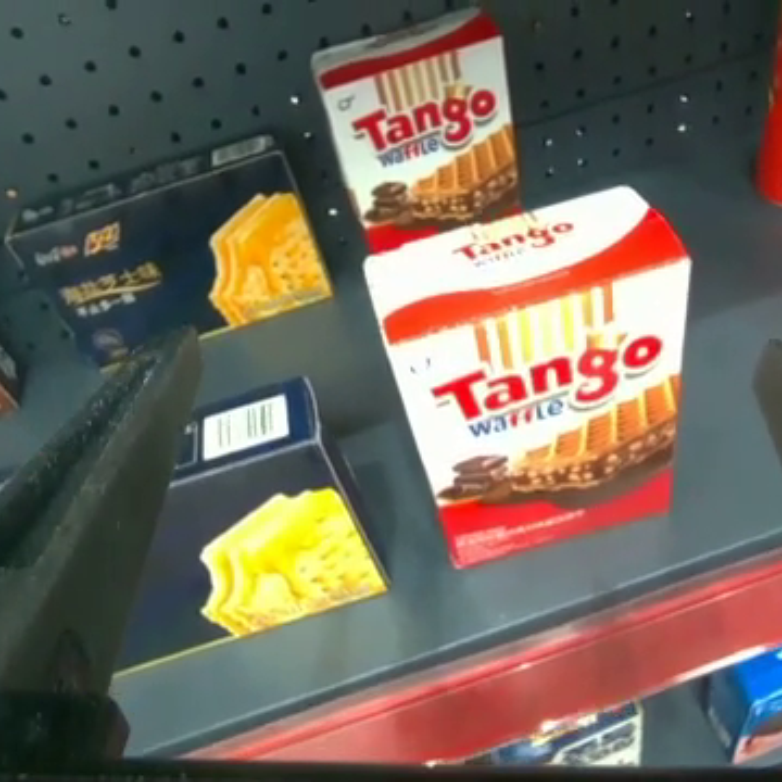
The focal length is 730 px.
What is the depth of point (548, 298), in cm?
22.0
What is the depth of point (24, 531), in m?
0.084
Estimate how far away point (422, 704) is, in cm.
28.9
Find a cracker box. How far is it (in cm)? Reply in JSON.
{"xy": [531, 305], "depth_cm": 22.0}
